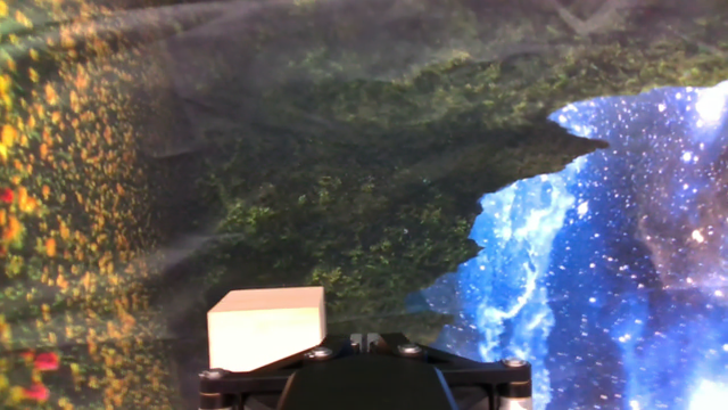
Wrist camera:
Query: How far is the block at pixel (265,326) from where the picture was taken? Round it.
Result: about 28 centimeters
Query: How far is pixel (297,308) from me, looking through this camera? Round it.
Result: about 28 centimeters
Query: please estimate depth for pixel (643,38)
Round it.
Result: about 34 centimeters
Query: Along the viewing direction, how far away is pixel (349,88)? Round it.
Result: about 33 centimeters
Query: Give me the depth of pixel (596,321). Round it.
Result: about 35 centimeters
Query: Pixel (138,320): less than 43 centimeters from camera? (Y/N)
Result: Y
